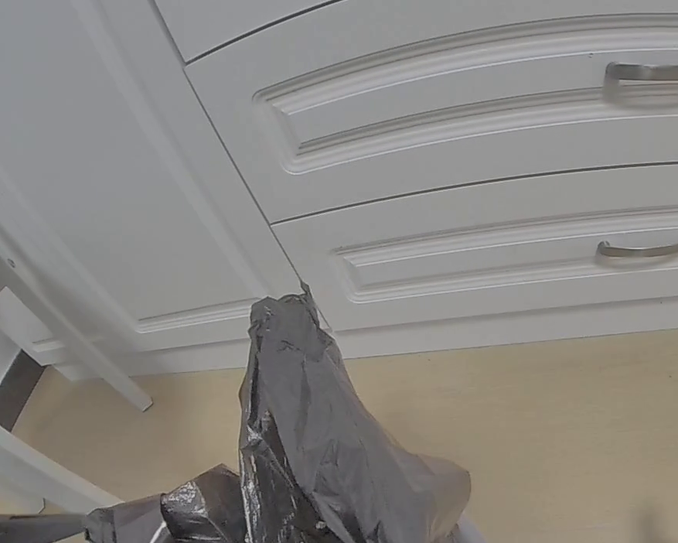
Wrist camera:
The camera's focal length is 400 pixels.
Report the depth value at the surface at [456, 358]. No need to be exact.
From the viewpoint of this photo, the surface at [456, 358] is 53 centimetres away.

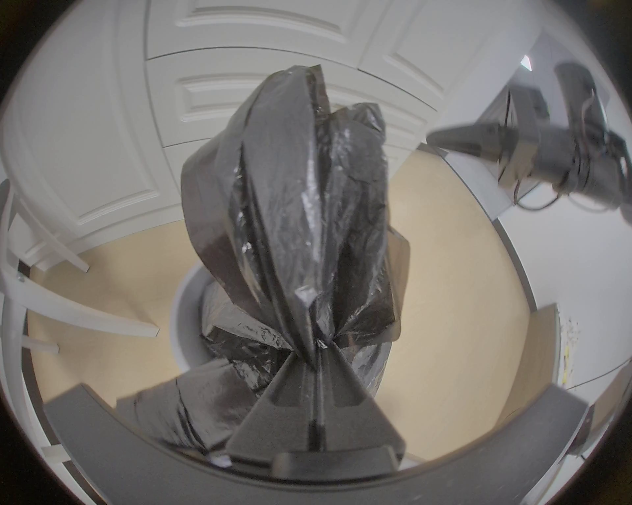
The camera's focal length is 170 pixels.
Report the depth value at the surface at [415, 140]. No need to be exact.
From the viewpoint of this photo, the surface at [415, 140] is 51 centimetres away.

